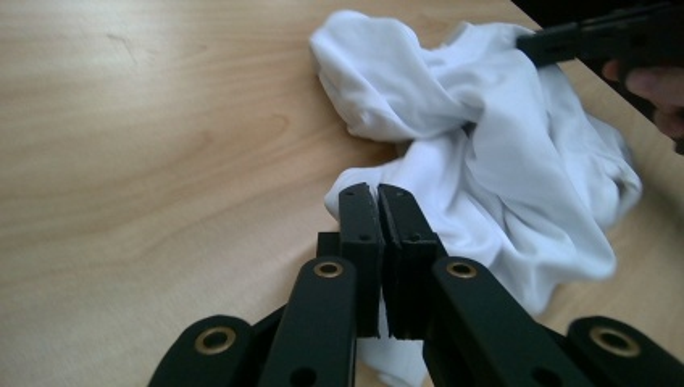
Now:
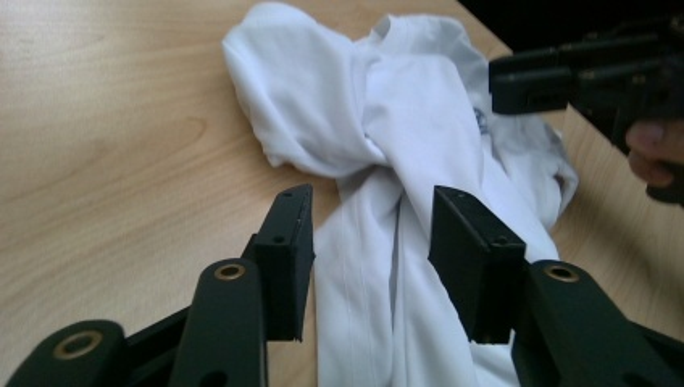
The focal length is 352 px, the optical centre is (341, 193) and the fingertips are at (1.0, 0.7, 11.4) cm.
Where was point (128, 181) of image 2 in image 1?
[227, 166]
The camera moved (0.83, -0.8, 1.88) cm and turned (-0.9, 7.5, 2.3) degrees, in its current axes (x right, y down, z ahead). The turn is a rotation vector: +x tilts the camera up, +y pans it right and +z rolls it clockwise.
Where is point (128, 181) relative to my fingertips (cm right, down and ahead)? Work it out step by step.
Match in image 1: (227, 166)
Lens distortion: small
Corrected for the turn = (227, 166) rotated by (0.9, -7.5, -2.3) degrees = (172, 165)
Shift in x = 172 − 128 = 44 px
Pixels from centre = 172 − 341 = -169 px
Depth = (focal length × move right − pixels from centre × move ahead) ÷ shift = (352 × 0.83 − (-169) × 1.88) ÷ 44 = (292.16 − (-317.72)) ÷ 44 = 609.88 ÷ 44 = 13.9 cm
Right of the camera = (x − centre x) × depth ÷ focal length = (128 − 341) × 13.9 ÷ 352 = -8.4 cm
Down from the camera = (y − centre y) × depth ÷ focal length = (181 − 193) × 13.9 ÷ 352 = -0.5 cm
Offset = (right, down, depth) − fingertips = (-8.4, -0.5, 13.9) − (1.0, 0.7, 11.4) = (-9.4, -1.2, 2.5) cm
Between the fingers? no
